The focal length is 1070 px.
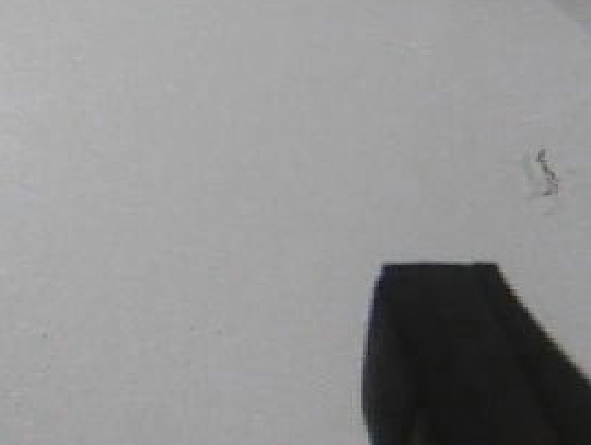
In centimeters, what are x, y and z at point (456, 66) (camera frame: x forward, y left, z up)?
(39.0, -5.8, 5.6)

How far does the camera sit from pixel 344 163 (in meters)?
0.369

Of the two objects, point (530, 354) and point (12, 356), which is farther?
point (12, 356)

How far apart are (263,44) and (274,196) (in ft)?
0.196

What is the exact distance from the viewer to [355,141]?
1.223 ft

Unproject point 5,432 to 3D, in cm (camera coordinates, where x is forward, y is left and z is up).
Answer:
(32.0, 8.5, -6.1)

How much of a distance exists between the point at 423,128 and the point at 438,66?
26 millimetres

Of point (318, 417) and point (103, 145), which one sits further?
point (103, 145)

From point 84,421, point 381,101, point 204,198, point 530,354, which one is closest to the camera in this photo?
point 530,354

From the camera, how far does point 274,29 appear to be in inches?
15.24

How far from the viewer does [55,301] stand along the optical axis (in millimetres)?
337

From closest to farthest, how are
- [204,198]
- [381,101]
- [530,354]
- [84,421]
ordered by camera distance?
1. [530,354]
2. [84,421]
3. [204,198]
4. [381,101]

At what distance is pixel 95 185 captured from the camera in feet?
1.163

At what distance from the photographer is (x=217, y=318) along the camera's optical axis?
1.122ft

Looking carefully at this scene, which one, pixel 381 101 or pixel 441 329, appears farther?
pixel 381 101

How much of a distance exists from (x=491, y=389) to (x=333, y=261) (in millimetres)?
258

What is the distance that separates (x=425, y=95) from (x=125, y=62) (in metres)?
0.107

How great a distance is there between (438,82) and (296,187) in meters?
0.067

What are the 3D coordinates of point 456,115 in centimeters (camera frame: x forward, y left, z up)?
(38.2, -5.6, 3.8)

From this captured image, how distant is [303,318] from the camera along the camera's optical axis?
346mm

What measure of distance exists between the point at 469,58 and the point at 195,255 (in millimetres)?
125

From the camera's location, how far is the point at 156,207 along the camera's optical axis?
1.162ft

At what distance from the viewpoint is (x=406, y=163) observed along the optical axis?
37.2 centimetres
